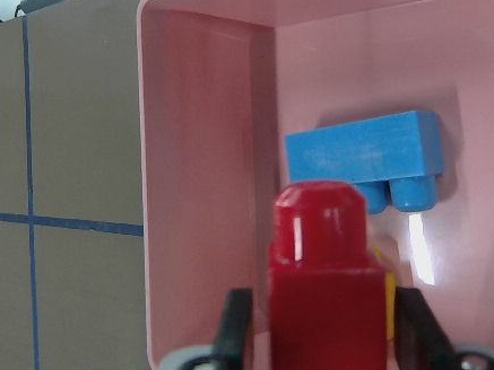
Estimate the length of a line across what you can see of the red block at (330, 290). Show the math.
Physical size ≈ 3.2 cm
Edge pixels: (269, 290), (390, 290)
Apparent size = 390 - 269 = 121 px
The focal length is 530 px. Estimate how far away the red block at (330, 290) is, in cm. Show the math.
Distance from the camera = focal length * physical size / apparent size = 530 * 3.2 / 121 = 14.0 cm
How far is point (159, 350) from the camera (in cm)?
33.4
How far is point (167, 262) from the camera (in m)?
0.341
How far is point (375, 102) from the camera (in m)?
0.351
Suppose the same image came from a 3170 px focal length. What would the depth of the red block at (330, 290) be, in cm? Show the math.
Distance from the camera = focal length * physical size / apparent size = 3170 * 3.2 / 121 = 83.8 cm
